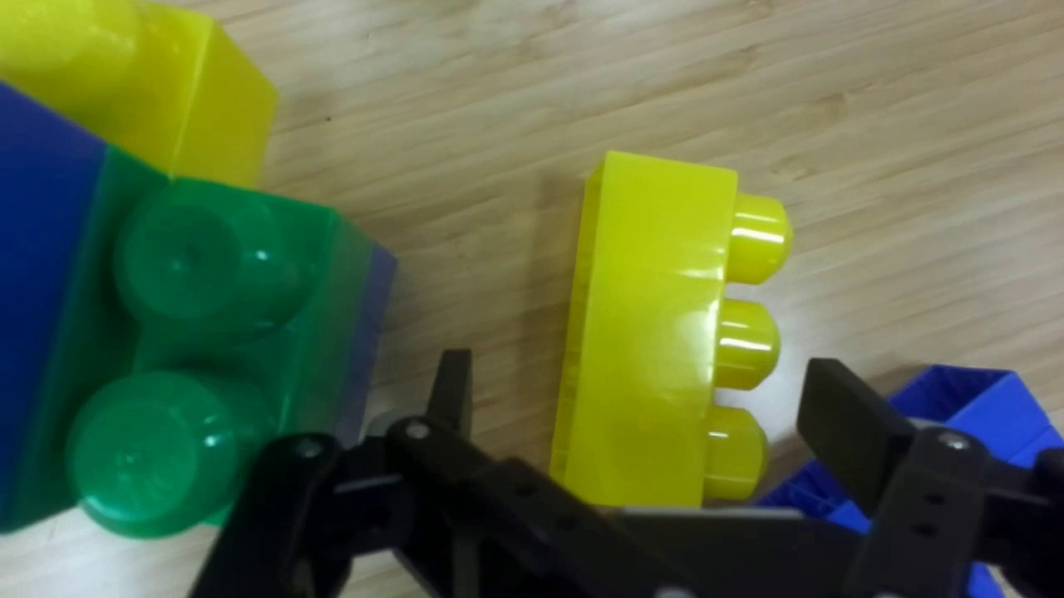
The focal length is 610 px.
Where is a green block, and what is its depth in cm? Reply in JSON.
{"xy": [197, 368], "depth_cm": 10.6}
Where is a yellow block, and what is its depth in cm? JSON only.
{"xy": [135, 65], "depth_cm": 11.6}
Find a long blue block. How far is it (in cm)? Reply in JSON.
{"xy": [981, 401], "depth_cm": 16.1}
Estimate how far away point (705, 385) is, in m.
0.154
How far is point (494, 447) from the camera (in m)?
0.184
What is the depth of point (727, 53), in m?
0.194
